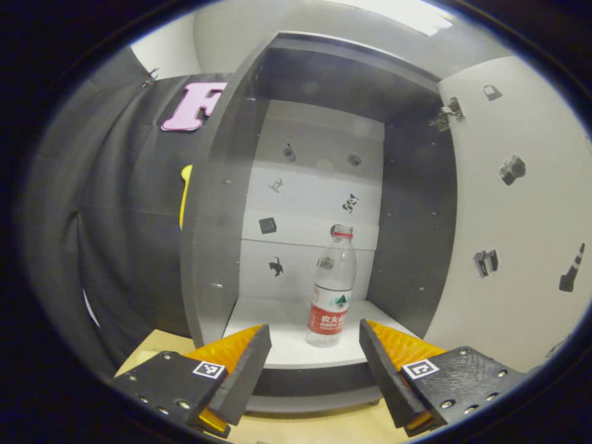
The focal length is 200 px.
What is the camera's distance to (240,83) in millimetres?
174

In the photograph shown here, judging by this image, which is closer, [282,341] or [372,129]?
[282,341]

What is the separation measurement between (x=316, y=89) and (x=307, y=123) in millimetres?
120

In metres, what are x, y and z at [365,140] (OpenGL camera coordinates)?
(0.192, 0.264, -0.487)

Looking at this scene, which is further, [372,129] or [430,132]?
[372,129]

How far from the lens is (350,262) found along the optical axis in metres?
0.26

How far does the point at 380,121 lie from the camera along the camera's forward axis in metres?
0.49

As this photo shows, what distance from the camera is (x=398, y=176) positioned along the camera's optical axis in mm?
411

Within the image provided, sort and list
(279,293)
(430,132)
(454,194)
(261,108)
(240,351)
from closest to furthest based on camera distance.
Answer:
(240,351) < (454,194) < (430,132) < (261,108) < (279,293)

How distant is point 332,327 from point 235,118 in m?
0.35

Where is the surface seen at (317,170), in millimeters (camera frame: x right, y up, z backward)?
(51, 144, -468)

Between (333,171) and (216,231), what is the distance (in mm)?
346

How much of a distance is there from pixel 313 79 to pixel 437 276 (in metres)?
0.48

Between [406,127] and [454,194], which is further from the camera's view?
[406,127]

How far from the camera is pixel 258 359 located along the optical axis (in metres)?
0.10

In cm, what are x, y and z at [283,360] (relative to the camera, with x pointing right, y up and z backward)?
(-2.3, -22.2, -21.5)

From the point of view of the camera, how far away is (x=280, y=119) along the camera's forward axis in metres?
0.46

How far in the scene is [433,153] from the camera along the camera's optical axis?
28.6cm

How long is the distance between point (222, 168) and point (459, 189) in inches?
13.18

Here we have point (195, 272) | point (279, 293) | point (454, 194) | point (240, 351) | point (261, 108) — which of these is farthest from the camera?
point (279, 293)

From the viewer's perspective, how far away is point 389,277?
39.0cm

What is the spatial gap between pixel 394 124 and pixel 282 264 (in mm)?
513

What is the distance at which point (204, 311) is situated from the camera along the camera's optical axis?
0.18m
